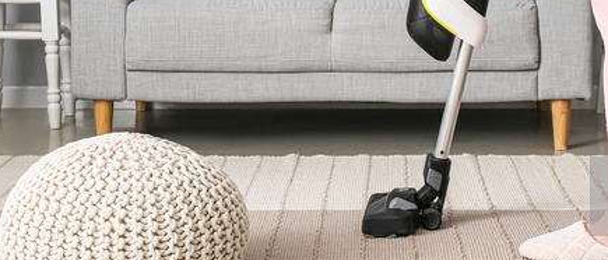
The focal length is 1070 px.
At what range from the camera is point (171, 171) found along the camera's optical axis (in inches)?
65.0

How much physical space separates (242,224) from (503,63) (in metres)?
1.44

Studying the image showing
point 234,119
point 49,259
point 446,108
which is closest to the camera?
point 49,259

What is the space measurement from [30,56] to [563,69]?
1.94 meters

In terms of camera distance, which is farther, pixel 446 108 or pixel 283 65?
pixel 283 65

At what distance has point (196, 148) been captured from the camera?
3089 mm

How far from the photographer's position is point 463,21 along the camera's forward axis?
1.90 metres

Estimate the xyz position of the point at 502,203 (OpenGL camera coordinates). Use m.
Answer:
(0.43, -0.16, -2.30)

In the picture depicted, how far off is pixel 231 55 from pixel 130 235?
4.88 ft

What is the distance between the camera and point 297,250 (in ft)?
6.44

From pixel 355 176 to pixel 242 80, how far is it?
23.1 inches

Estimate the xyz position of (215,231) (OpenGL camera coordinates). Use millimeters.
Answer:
(-134, -154, -1641)

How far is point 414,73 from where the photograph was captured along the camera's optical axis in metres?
3.00

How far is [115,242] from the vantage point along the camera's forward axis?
1.57 metres

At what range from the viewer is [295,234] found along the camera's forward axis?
2078mm

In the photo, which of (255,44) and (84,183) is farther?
(255,44)

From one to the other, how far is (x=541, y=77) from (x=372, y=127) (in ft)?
2.08

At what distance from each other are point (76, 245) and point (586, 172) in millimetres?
1472

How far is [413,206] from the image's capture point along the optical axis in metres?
2.06

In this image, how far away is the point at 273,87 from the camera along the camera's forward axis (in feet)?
9.97

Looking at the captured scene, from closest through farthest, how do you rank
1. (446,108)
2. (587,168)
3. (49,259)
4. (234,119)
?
(49,259) < (446,108) < (587,168) < (234,119)

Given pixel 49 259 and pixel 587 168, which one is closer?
pixel 49 259

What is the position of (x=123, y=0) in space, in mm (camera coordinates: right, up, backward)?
(-512, 368, -3069)
